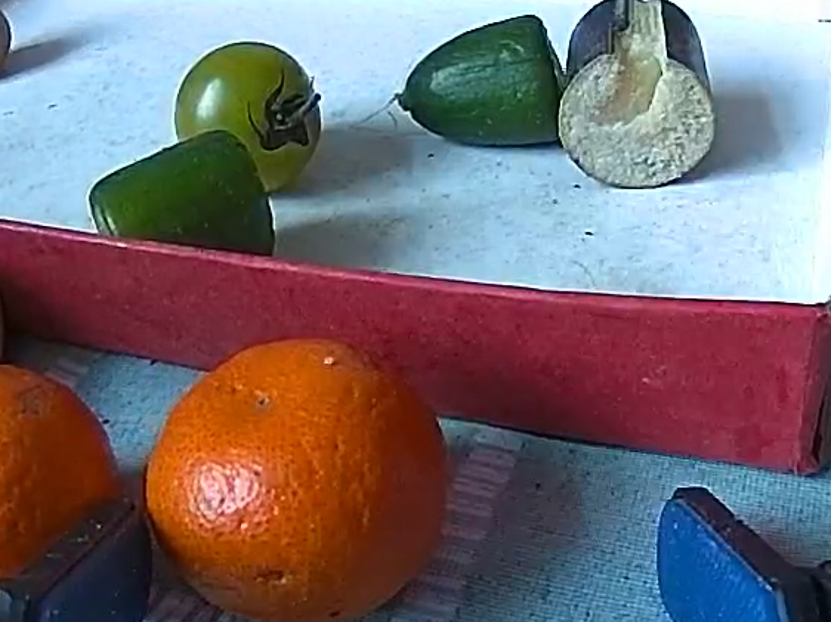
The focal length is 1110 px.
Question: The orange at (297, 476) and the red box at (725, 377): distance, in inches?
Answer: around 2.7 in

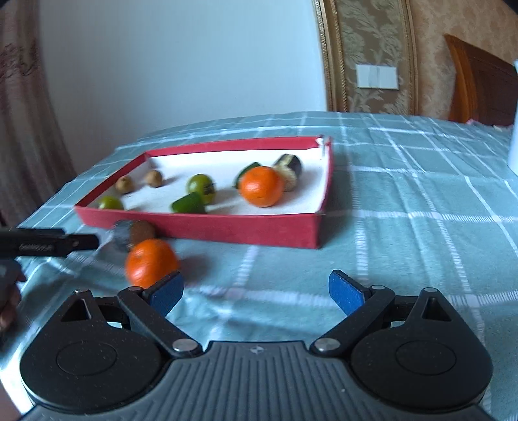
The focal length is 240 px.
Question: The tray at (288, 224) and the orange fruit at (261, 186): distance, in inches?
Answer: around 2.6 in

